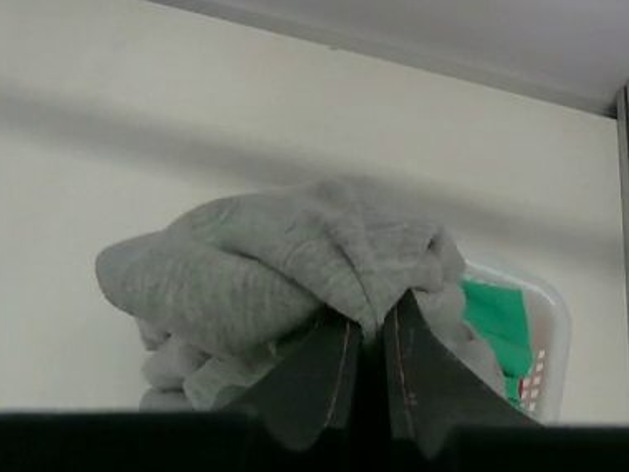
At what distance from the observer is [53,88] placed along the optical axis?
648 millimetres

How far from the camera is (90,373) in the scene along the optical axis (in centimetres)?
54.0

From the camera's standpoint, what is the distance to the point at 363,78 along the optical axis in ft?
2.269

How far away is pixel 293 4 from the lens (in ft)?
2.280

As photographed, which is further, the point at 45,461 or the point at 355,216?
the point at 355,216

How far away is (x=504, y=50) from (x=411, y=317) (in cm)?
64.5

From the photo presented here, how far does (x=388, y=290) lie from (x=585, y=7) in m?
0.606

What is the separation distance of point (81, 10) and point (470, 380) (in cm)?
70.6

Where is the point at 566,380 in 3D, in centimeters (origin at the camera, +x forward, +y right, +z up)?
(57.3, 23.1, -13.2)

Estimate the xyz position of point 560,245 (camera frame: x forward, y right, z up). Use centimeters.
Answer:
(63.0, 24.8, -1.0)

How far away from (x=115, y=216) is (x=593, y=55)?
1.693ft

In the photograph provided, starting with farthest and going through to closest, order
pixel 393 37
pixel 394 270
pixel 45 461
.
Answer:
1. pixel 393 37
2. pixel 394 270
3. pixel 45 461

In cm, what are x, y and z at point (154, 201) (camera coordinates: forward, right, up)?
(60.8, -14.5, 3.2)

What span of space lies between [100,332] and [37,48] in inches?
12.00

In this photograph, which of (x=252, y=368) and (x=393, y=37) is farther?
(x=393, y=37)

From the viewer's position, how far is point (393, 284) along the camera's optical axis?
0.124 meters

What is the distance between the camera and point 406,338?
105 millimetres

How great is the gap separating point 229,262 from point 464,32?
0.619 meters

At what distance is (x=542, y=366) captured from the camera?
18.87 inches

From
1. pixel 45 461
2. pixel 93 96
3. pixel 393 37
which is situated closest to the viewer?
pixel 45 461

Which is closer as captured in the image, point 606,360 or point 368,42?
point 606,360

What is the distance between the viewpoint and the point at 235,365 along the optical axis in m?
0.134

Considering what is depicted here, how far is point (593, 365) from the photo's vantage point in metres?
0.582
